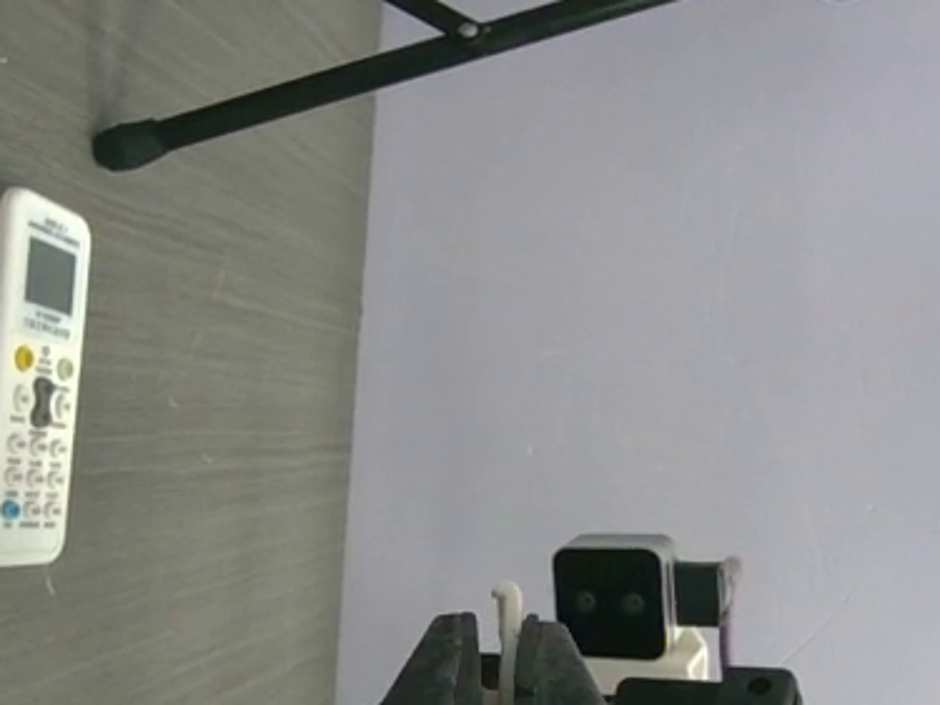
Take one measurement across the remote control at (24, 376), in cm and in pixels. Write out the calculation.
True size ≈ 13.0 cm
Edge pixels: (9, 565), (40, 198)
Size in pixels = sqrt((40 - 9)^2 + (565 - 198)^2) = 368 px
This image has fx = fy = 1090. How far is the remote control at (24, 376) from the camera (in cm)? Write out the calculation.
Distance from the camera = focal length * true size / size in pixels = 1090 * 13.0 / 368 = 38.5 cm
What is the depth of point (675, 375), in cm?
79.9
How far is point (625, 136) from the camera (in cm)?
79.5
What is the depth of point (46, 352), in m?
0.39
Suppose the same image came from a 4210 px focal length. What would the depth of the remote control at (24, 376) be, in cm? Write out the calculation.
Distance from the camera = focal length * true size / size in pixels = 4210 * 13.0 / 368 = 148.7 cm
